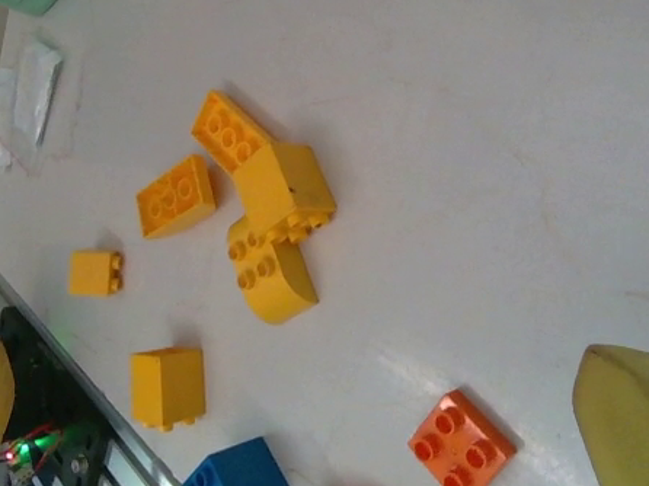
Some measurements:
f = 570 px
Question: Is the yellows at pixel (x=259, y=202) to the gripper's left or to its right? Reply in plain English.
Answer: For the yellows at pixel (x=259, y=202), it's left.

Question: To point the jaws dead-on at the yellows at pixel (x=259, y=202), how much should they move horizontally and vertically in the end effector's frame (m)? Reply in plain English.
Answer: It's 0.016 meters to the left and 0.071 meters down in the gripper's frame.

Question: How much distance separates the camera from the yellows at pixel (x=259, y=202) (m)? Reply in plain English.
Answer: I'd say 0.282 meters.

